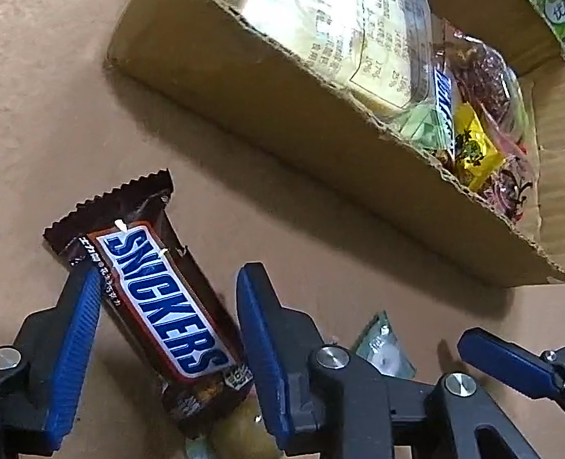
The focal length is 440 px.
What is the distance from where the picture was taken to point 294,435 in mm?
74

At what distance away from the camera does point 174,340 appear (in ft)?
0.405

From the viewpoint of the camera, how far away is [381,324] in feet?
0.619

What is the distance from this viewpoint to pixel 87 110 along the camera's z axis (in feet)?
0.429

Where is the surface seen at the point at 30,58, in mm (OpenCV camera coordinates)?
(-83, -57, 121)

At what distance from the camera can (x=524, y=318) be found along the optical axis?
277 millimetres

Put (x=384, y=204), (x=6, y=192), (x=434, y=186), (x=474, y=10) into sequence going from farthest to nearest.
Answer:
(x=474, y=10)
(x=384, y=204)
(x=434, y=186)
(x=6, y=192)

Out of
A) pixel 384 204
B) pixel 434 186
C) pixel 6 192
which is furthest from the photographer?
pixel 384 204

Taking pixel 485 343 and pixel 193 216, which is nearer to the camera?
pixel 193 216

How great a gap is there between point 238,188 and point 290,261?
0.035 meters

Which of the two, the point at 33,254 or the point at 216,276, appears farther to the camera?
the point at 216,276

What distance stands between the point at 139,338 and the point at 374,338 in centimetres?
10.5

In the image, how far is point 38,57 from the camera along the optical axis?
122mm

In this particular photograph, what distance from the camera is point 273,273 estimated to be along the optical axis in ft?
0.538

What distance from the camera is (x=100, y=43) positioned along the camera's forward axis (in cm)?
13.6

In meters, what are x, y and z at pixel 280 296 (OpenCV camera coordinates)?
(0.000, 0.025, 0.165)

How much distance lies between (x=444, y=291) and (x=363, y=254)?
66mm

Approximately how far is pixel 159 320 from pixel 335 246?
8.5 centimetres

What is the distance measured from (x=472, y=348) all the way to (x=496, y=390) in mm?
87

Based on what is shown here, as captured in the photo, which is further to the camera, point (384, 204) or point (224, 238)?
point (384, 204)

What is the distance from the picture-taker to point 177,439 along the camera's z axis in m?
0.136

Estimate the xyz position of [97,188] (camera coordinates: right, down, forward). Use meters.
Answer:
(-0.059, -0.012, 0.131)

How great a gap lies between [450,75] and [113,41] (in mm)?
200
